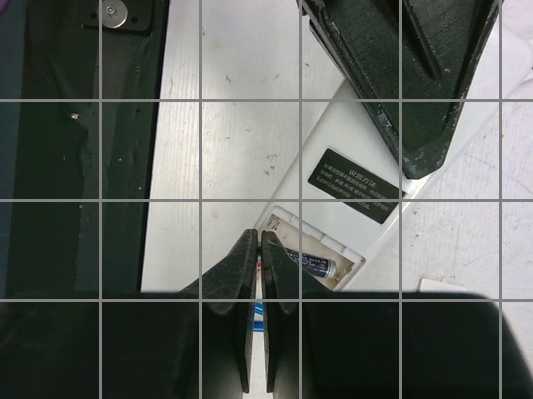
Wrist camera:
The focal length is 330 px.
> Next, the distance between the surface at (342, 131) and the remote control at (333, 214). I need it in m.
0.03 meters
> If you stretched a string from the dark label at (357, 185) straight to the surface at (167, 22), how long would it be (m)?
0.29 meters
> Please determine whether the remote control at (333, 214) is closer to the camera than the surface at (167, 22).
Yep
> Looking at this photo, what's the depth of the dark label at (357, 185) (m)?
0.13 meters
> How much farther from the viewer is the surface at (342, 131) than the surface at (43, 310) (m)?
0.09 meters
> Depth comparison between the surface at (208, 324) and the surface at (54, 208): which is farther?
The surface at (54, 208)
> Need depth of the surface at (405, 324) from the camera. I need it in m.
0.03 meters
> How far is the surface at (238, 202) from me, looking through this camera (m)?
0.33 meters
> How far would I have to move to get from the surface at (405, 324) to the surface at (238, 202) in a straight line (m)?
0.30 meters
